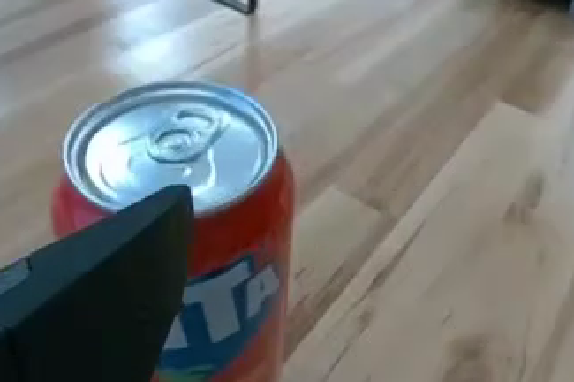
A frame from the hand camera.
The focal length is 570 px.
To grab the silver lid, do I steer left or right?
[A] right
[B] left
B
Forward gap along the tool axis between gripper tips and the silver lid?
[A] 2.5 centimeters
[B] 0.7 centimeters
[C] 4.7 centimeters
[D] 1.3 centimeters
C
